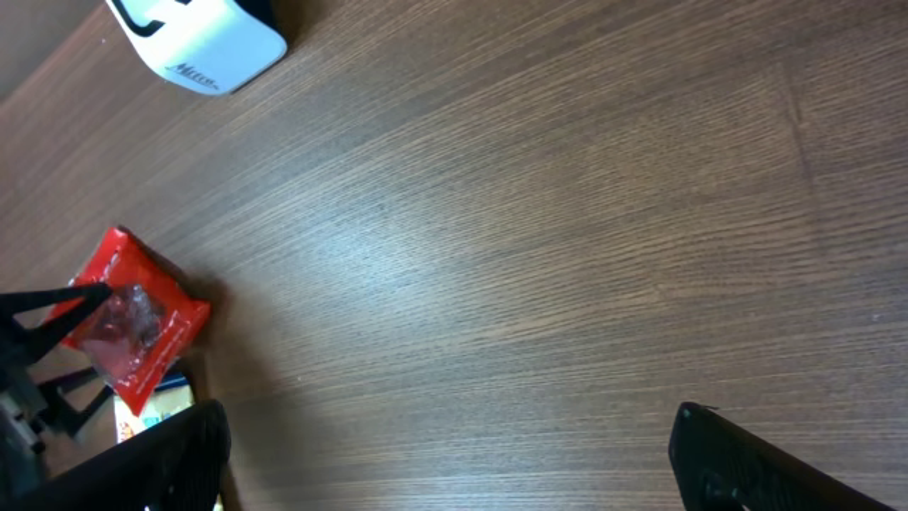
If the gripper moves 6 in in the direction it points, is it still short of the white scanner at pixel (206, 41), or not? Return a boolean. true
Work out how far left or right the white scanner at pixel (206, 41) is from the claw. left by 159 mm
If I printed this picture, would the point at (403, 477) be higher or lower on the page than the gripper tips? lower
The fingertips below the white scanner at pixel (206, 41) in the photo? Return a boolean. true
